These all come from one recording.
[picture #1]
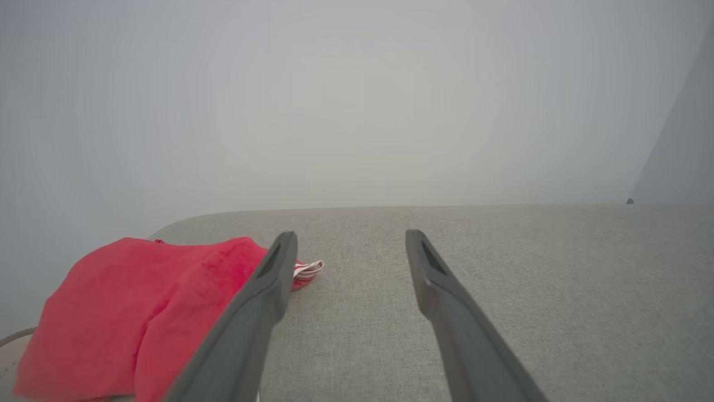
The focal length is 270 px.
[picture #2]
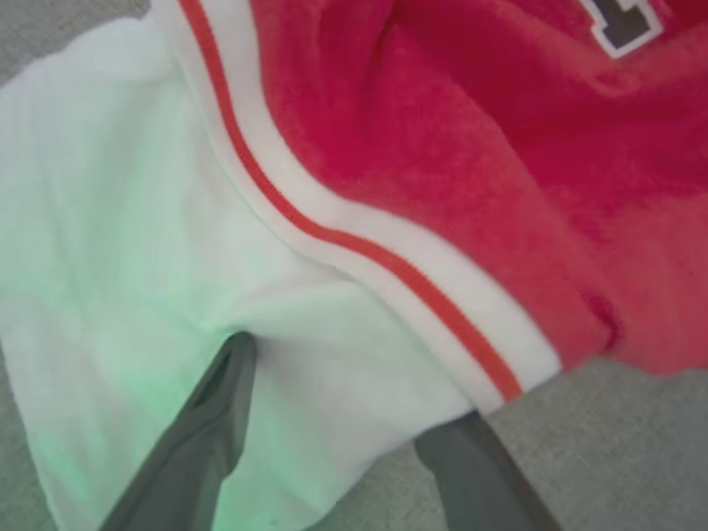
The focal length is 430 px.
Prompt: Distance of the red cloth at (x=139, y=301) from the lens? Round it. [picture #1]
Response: 0.20 m

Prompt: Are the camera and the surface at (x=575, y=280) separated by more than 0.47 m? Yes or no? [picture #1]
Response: No

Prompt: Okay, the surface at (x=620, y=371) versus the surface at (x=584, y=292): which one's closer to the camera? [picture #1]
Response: The surface at (x=620, y=371)

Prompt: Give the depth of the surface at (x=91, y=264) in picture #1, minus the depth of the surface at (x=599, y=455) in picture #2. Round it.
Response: 0.10 m

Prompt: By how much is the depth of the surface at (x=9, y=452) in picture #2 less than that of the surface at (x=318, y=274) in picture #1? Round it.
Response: 0.19 m

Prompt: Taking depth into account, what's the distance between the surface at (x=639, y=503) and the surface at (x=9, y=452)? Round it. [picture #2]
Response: 0.18 m

